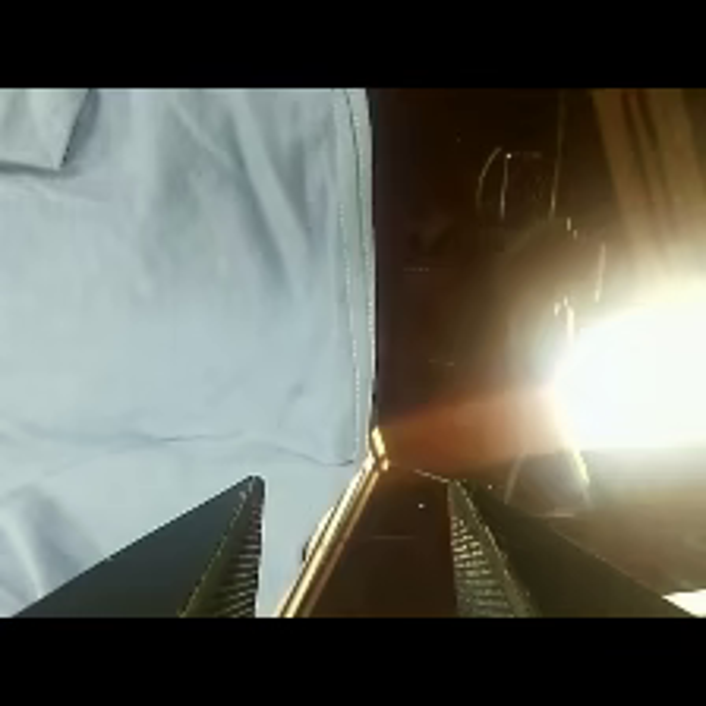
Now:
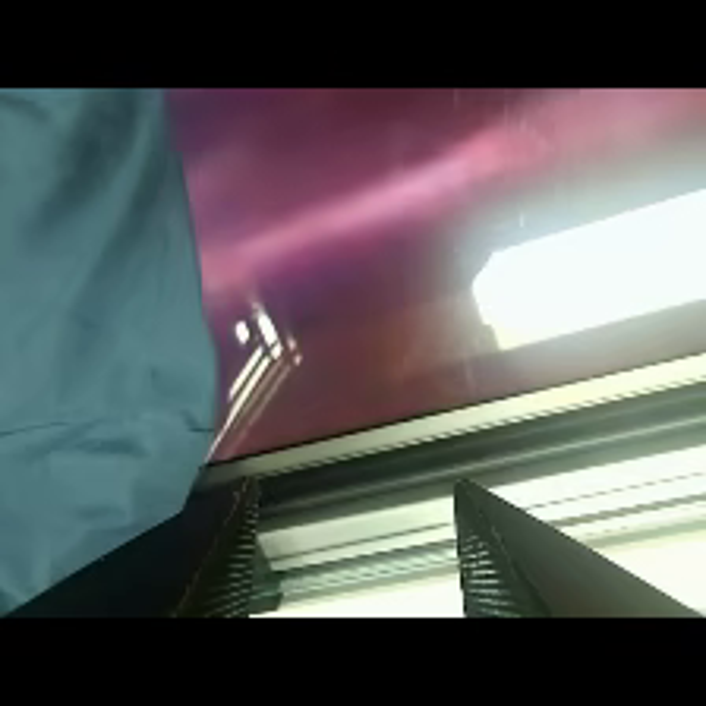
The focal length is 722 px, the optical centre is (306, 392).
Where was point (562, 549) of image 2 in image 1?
on the gripper
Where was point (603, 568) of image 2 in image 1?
on the gripper
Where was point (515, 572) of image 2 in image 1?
on the gripper
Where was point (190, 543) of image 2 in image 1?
on the gripper
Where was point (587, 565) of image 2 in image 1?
on the gripper
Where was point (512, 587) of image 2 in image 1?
on the gripper
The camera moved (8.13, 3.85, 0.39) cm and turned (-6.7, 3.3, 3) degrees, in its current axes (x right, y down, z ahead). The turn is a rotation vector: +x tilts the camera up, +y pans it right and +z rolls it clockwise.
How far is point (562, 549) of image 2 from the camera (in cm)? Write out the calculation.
Same point in image 1: it moves with the camera, so can't triangulate
Depth ≈ 12.6 cm
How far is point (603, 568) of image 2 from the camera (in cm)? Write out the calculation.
Same point in image 1: it moves with the camera, so can't triangulate
Depth ≈ 11.8 cm
